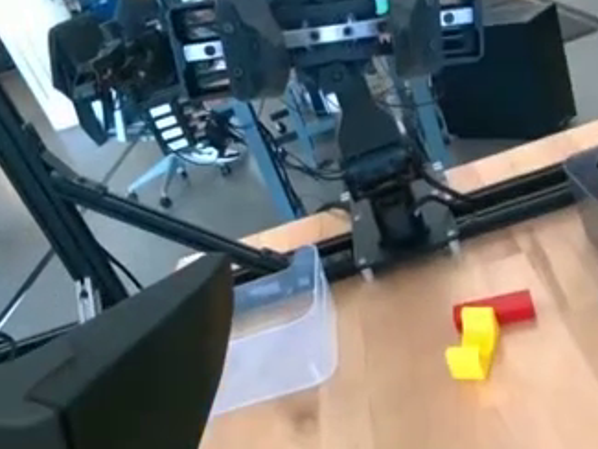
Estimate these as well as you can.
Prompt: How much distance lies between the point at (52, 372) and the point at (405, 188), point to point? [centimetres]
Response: About 62.8 cm, straight-line.

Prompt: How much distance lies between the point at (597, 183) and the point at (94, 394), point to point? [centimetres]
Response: About 63.3 cm, straight-line.

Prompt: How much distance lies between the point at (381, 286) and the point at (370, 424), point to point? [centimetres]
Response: About 18.7 cm, straight-line.

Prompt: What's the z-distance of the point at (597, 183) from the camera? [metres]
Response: About 0.598 m from the camera.

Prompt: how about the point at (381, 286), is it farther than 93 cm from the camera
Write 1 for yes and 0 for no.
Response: 0

